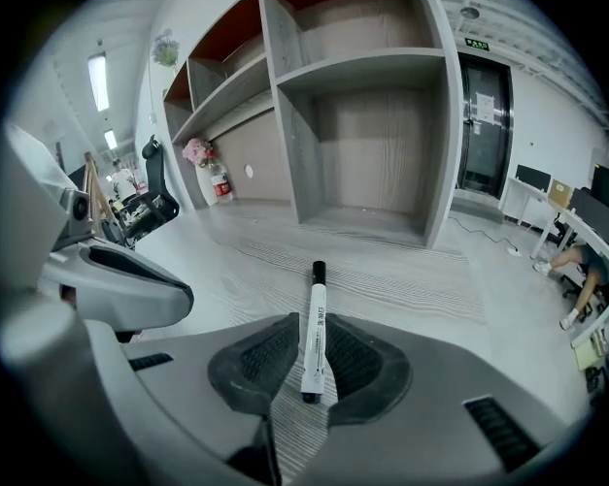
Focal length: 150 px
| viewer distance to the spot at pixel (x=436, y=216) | 0.166 meters |
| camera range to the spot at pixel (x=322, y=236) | 0.260 meters |
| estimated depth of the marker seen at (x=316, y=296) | 0.146 meters |
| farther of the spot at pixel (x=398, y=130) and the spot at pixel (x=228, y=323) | The spot at pixel (x=398, y=130) |
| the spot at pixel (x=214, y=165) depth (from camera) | 0.520 meters |
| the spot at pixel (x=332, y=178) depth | 0.345 meters |
